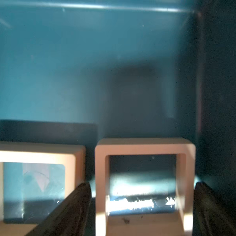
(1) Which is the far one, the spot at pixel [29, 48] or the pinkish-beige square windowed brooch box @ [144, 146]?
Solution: The spot at pixel [29, 48], by depth.
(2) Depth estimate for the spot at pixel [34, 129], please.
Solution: 4.6 inches or so.
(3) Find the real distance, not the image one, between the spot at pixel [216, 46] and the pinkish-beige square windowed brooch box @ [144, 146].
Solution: Roughly 3.2 inches.
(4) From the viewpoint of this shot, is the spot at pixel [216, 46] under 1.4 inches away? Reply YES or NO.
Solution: NO.
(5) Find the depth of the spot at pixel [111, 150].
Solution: Roughly 3.6 inches from the viewpoint.
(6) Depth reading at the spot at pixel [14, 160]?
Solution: 3.9 inches from the camera.
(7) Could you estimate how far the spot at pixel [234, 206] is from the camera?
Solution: Its depth is about 2.6 inches.
